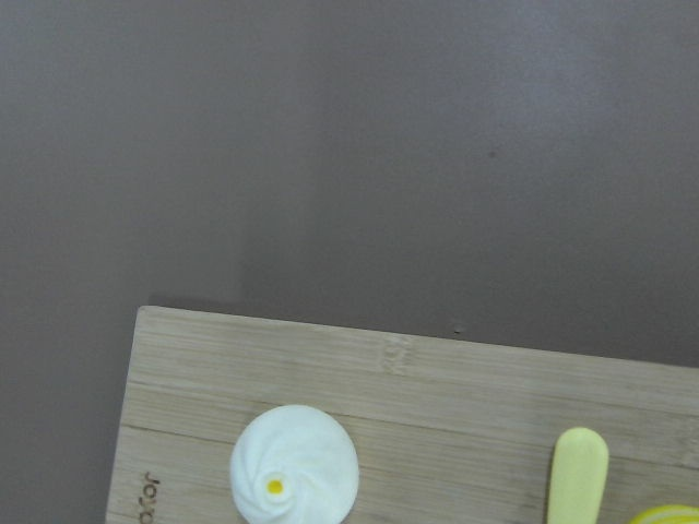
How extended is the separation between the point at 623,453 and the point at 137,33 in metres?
0.356

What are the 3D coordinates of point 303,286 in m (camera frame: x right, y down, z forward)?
(-0.026, 0.014, 0.279)

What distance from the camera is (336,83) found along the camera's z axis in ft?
0.951

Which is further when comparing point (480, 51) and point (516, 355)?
point (480, 51)

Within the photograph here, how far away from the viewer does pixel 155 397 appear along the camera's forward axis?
27.0 cm

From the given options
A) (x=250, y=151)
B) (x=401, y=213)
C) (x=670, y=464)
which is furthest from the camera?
(x=250, y=151)

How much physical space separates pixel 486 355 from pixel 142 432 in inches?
7.23

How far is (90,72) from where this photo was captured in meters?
0.322

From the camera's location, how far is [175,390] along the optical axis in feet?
0.879

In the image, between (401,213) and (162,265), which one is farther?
(162,265)

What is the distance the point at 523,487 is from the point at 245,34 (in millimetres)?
289

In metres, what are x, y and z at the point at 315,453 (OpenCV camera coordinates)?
(-0.016, 0.084, 0.220)

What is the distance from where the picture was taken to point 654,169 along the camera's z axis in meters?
0.252

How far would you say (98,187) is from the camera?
310 mm

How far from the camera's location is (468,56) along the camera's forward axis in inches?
10.92

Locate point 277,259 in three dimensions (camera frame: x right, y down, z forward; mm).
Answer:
(-41, -1, 284)

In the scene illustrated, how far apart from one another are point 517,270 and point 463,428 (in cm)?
8.3

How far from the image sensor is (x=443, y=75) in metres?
0.279

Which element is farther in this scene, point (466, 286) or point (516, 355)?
point (466, 286)

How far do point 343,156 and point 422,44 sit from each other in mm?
77

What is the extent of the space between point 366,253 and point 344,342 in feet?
0.166

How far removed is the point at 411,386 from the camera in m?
0.245

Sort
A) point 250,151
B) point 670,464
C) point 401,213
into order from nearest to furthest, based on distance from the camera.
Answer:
1. point 670,464
2. point 401,213
3. point 250,151
